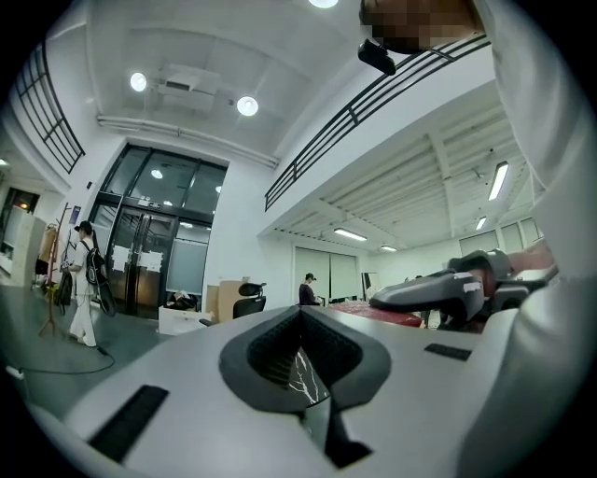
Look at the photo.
What's the distance from my viewpoint to the surface at [287, 265]? Spell it out.
Four hundred seven centimetres
How much distance separates the camera from the surface at [390, 176]? Spell it out.
One hundred eighty-three centimetres
How do the surface at [220, 161] and the surface at [361, 269] compare, which is closer to the camera?
The surface at [220, 161]
I want the one farther from the camera, the surface at [314, 132] or the surface at [270, 165].
The surface at [270, 165]
What is the distance between the camera and the surface at [196, 179]? Spell it out.
Three hundred forty-three centimetres
